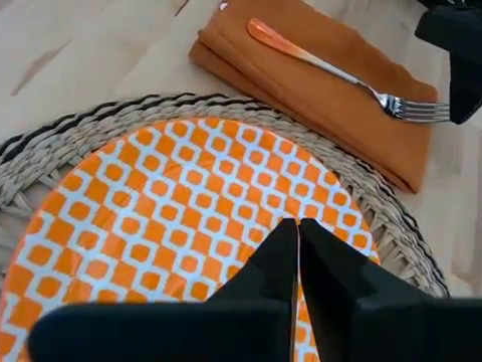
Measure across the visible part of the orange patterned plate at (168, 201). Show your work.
True size ≈ 19.5 cm
Edge pixels: (9, 265), (332, 174)
Size in the image = √((332 - 9)² + (265 - 174)²) = 336 px
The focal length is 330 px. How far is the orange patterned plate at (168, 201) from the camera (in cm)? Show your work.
Distance = focal length × true size / size in the image = 330 × 19.5 / 336 = 19.2 cm
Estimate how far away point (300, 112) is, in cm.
26.6
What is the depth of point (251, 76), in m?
0.257
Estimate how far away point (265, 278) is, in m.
0.066
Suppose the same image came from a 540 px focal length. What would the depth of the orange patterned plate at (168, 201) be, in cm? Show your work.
Distance = focal length × true size / size in the image = 540 × 19.5 / 336 = 31.3 cm
